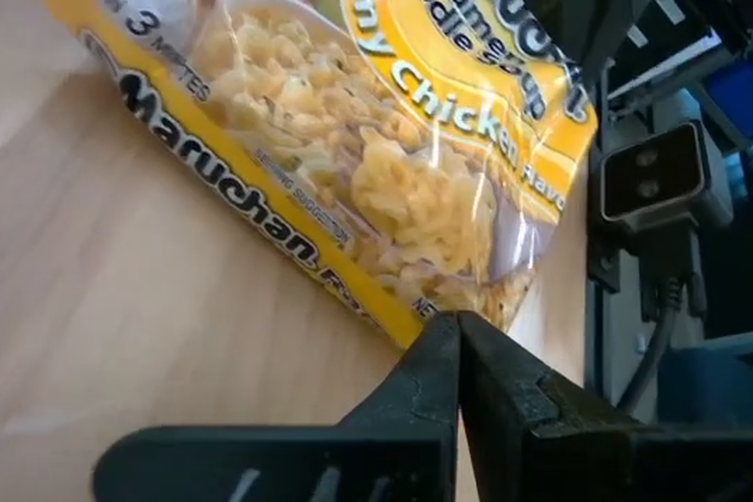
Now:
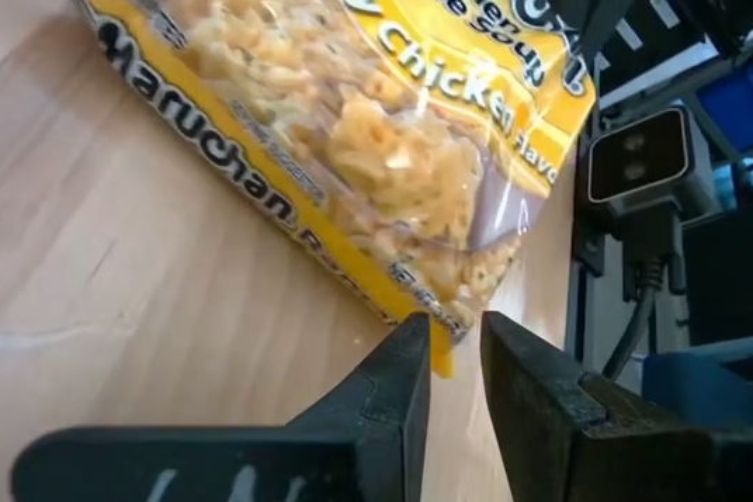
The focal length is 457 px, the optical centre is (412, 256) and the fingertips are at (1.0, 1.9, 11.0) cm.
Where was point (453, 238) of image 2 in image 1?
[475, 272]
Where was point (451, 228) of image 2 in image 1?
[473, 262]
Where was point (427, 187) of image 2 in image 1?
[448, 224]
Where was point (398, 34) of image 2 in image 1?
[410, 73]
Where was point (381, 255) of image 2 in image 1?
[405, 293]
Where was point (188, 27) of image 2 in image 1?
[212, 79]
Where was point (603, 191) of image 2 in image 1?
[617, 208]
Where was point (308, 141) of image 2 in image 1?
[331, 185]
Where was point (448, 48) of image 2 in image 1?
[458, 83]
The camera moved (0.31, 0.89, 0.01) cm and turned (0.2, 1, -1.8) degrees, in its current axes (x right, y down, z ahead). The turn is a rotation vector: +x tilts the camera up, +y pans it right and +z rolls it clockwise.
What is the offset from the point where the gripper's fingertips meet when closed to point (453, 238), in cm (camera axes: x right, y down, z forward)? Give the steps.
Same point in image 1: (475, 272)
Lens distortion: small
Without the rotation = (475, 272) rotated by (-0.2, -1, 1.8) degrees = (466, 275)
Parallax in y = 275 - 238 = 37 px
Pixels from centre = 275 - 256 = 19 px
Depth = (focal length · move down - pixels from centre · move ahead) / parallax = (457 · 0.89 - 19 · 0.01) / 37 = (406.73 - 0.19) / 37 = 406.54 / 37 = 11.0 cm
Right of the camera = (x - centre x) · depth / focal length = (453 - 412) · 11.0 / 457 = 1.0 cm
Down from the camera = (y - centre y) · depth / focal length = (238 - 256) · 11.0 / 457 = -0.4 cm
From the fingertips = (right, down, depth) - fingertips = (1.0, -0.4, 11.0) - (1.0, 1.9, 11.0) = (0.0, -2.3, 0.0) cm
If I closed now, would that point be between the fingertips? no
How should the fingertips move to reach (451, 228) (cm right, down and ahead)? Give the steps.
Same point in image 1: (473, 262)
Lens distortion: small
Without the rotation = (473, 262) rotated by (-0.2, -1, 1.8) degrees = (465, 265)
Parallax in y = 265 - 228 = 37 px
Pixels from centre = 265 - 256 = 9 px
Depth = (focal length · move down - pixels from centre · move ahead) / parallax = (457 · 0.89 - 9 · 0.01) / 37 = (406.73 - 0.09) / 37 = 406.64 / 37 = 11.0 cm
Right of the camera = (x - centre x) · depth / focal length = (451 - 412) · 11.0 / 457 = 0.9 cm
Down from the camera = (y - centre y) · depth / focal length = (228 - 256) · 11.0 / 457 = -0.7 cm
From the fingertips = (right, down, depth) - fingertips = (0.9, -0.7, 11.0) - (1.0, 1.9, 11.0) = (-0.1, -2.6, 0.0) cm
If I closed now, would that point be between the fingertips? no
